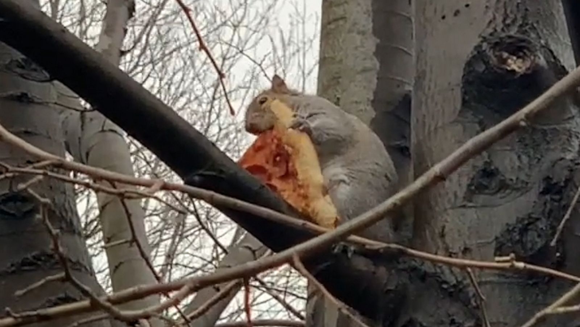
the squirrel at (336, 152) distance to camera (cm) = 185.0
